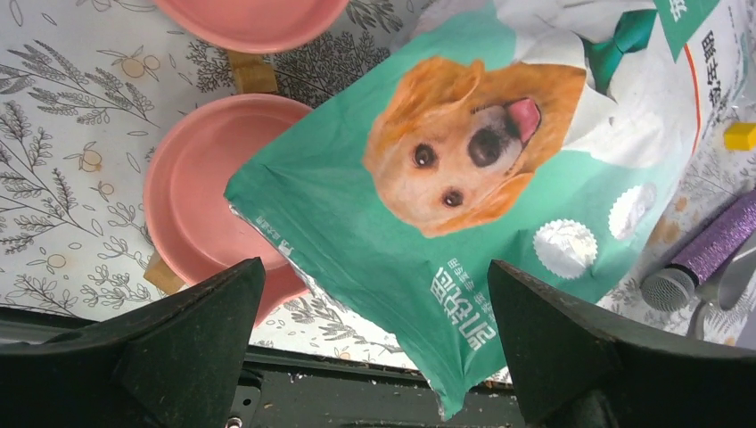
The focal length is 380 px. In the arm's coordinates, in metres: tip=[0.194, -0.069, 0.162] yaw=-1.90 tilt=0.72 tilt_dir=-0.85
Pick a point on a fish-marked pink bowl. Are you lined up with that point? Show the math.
Fish-marked pink bowl: at (206, 240)
Going straight down, the gripper lands at: (323, 220)
Offset right in the image ≈ -0.063 m
Offset up in the image ≈ -0.020 m
Image right, in the arm's axes = (cos(yaw), sin(yaw)) = (cos(-1.90), sin(-1.90)) = (-0.323, -0.946)
Image up, in the arm's axes = (-sin(yaw), cos(yaw)) = (0.946, -0.323)
Move = offset right * image right + offset up * image up = -0.063 * (-0.323, -0.946) + (-0.020) * (0.946, -0.323) = (0.001, 0.066) m
Goal = tip + move = (0.194, -0.069) + (0.001, 0.066) = (0.195, -0.003) m
Distance to move = sqrt(0.001^2 + 0.066^2) = 0.066 m
Lined up (within 0.02 m)? 0.066 >= 0.02, so no
